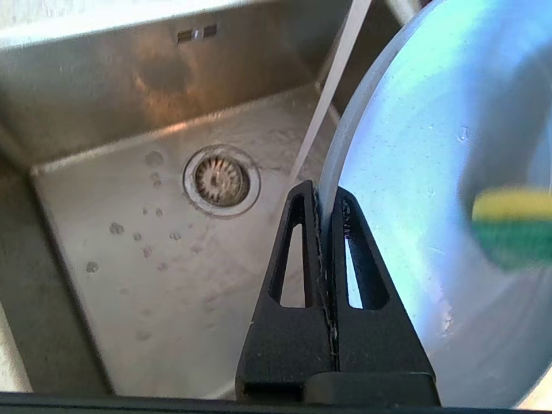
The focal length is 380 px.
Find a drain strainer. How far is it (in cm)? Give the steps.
Position in the image: (222, 183)
Opposite edges: (183, 180), (259, 180)
Span in pixels = 259 - 183 = 76 px
Physical span ≈ 11.8 cm
Distance from the camera = focal length · physical span / span in pixels = 380 · 11.8 / 76 = 59.0 cm
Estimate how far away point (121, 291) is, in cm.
49.2
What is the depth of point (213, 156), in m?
0.60
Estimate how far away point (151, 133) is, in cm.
57.9
